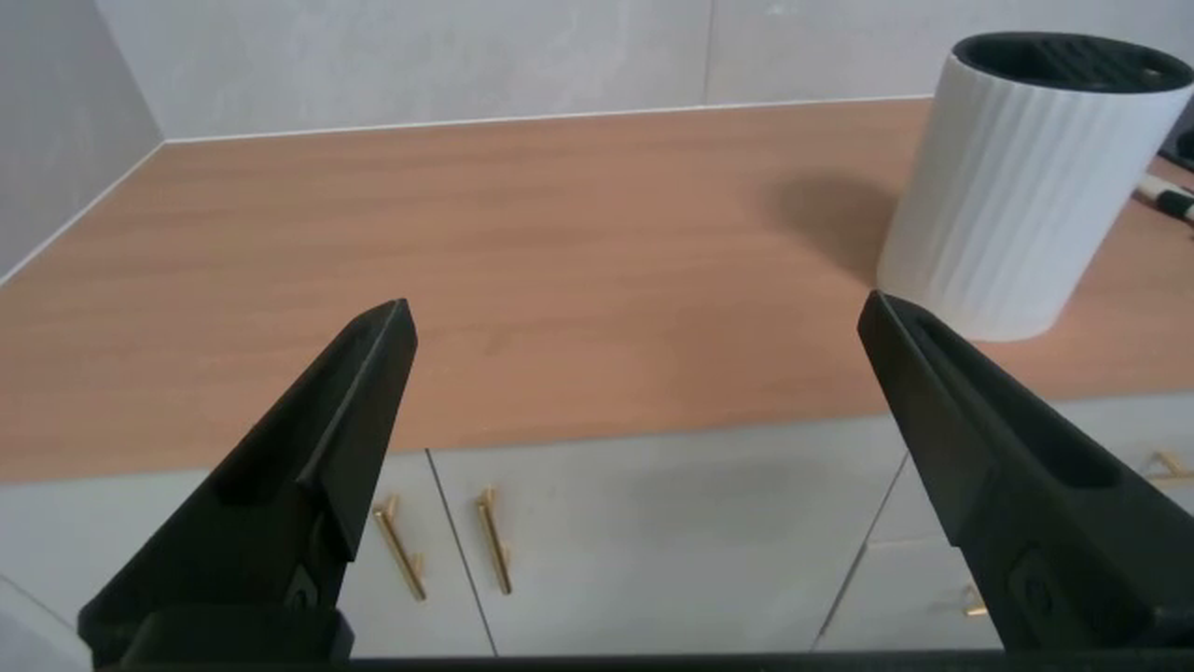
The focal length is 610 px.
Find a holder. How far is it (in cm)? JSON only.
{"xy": [1017, 187], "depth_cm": 39.7}
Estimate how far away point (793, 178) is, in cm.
70.9
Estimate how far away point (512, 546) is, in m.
0.533
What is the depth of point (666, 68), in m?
0.848
